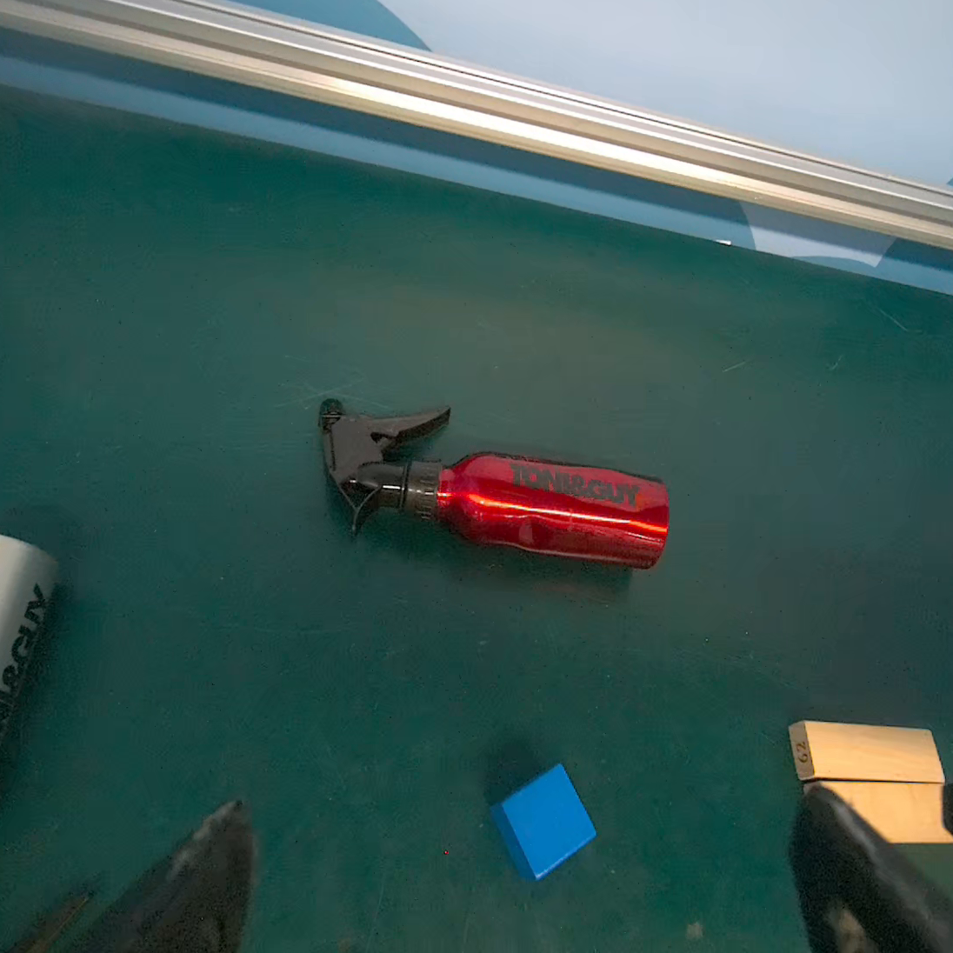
gripper aperture needed for the light-blue block? Tell me briefly. Answer: 1.3in or so.
Compute the depth of the light-blue block in camera coordinates. Tell me briefly. Answer: The camera is 9.2in from the light-blue block.
